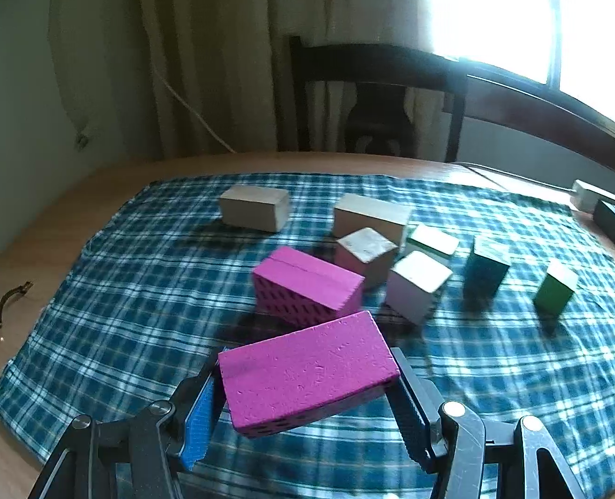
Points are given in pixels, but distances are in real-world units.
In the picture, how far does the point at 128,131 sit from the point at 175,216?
51.8 cm

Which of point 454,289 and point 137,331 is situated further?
point 454,289

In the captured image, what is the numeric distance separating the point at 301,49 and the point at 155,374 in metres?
0.661

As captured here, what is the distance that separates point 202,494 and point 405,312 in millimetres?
156

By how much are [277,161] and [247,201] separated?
0.187m

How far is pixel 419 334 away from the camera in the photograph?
16.2 centimetres

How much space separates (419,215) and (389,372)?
0.733 ft

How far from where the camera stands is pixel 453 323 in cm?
16.7

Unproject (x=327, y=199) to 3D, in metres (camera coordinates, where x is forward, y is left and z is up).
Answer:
(0.305, -0.021, 0.054)

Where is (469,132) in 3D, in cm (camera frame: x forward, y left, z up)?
(60.6, -40.8, 30.6)

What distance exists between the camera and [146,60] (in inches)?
21.50

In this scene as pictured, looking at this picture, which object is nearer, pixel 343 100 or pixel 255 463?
pixel 255 463

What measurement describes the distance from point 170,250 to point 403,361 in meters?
0.220

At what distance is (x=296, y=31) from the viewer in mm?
514

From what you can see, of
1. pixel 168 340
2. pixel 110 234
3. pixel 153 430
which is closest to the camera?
pixel 153 430

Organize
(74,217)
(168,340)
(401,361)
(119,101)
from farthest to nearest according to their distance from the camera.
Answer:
(119,101) → (74,217) → (168,340) → (401,361)

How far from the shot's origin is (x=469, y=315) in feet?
0.561

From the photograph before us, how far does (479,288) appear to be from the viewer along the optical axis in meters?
0.189

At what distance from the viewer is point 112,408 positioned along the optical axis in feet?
0.395

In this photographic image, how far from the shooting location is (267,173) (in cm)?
36.0

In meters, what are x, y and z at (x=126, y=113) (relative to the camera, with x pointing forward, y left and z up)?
(0.571, 0.458, 0.363)

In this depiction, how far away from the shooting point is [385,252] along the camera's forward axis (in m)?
0.184

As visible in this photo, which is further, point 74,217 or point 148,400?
point 74,217
